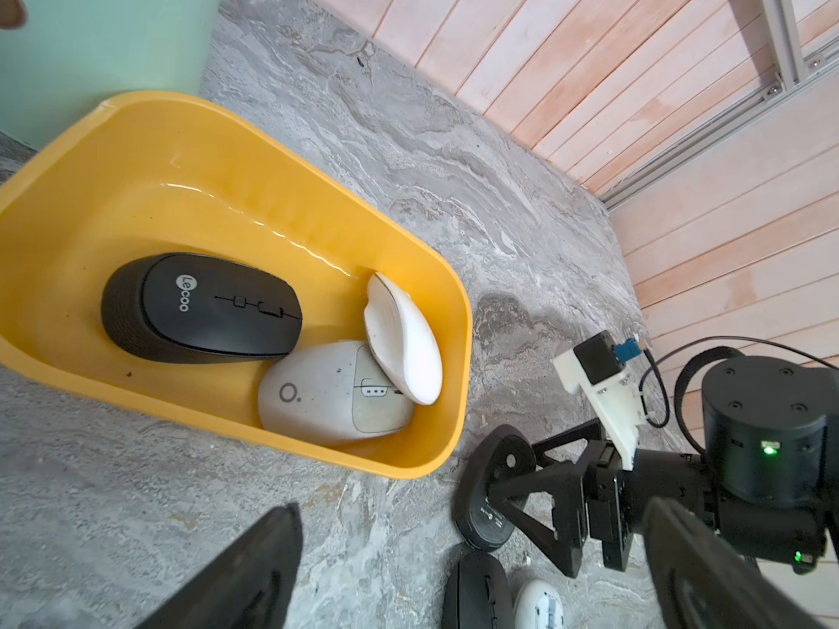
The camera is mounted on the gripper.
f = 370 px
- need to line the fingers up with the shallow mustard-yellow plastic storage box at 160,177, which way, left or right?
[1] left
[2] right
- 1
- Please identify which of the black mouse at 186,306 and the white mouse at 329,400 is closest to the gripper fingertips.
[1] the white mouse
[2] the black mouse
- 1
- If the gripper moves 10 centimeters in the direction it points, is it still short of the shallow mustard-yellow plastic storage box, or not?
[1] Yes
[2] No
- 1
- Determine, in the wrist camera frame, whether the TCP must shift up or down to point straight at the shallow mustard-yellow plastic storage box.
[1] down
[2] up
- 2
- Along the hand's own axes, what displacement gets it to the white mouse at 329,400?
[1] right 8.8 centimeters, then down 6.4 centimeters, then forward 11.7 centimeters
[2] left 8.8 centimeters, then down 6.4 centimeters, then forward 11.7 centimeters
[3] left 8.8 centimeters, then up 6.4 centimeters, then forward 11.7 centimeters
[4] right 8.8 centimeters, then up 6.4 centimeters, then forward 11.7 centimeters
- 2
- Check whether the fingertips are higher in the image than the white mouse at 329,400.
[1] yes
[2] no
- 2
